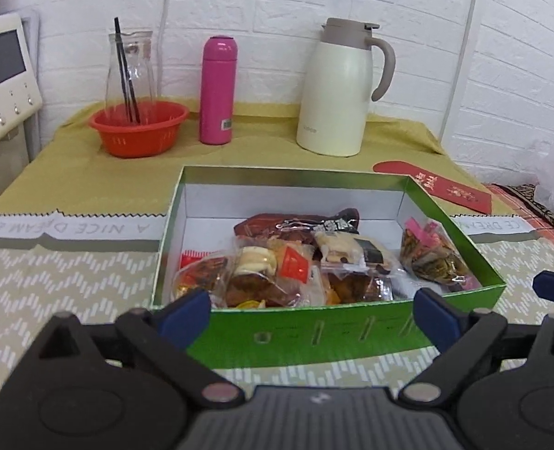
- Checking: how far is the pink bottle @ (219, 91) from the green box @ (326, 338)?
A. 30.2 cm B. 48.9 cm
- B.
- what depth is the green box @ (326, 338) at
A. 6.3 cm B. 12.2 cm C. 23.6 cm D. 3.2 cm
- C.
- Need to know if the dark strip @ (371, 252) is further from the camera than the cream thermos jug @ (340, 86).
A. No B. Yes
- A.
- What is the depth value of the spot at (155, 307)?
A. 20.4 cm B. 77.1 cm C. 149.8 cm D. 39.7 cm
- A.
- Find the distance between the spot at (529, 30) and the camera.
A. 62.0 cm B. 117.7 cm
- A.
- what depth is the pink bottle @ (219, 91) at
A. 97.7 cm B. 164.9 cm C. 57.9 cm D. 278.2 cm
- C.
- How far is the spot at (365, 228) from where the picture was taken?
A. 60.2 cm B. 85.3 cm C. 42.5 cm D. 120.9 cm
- C.
